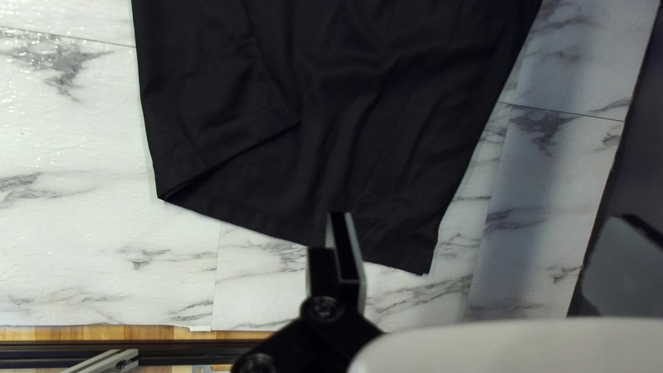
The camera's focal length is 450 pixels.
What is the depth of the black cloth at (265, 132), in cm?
47.0
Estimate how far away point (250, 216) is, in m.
0.46
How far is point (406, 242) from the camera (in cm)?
50.2
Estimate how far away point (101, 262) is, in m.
0.44
